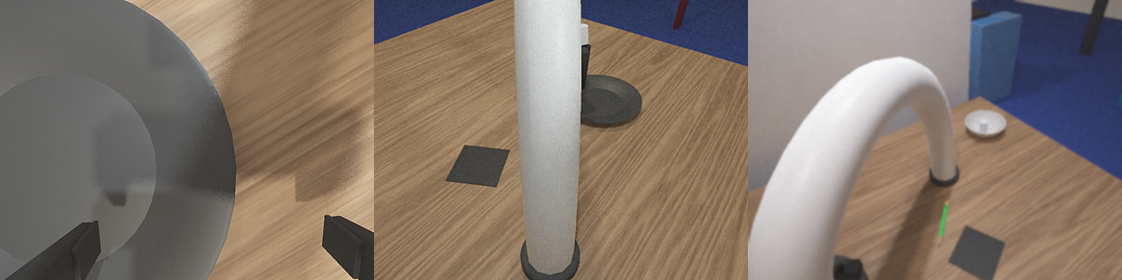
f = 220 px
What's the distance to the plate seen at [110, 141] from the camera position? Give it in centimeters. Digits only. 13.3
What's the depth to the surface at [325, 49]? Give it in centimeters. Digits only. 13.3
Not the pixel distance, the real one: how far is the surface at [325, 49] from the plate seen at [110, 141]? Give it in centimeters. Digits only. 14.3
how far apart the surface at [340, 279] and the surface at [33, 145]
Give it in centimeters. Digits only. 20.4
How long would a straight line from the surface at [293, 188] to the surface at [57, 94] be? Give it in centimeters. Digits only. 15.7
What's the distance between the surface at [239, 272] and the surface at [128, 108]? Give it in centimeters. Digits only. 12.1
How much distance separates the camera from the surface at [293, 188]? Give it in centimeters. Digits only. 13.2
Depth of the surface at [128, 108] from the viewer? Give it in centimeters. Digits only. 13.3
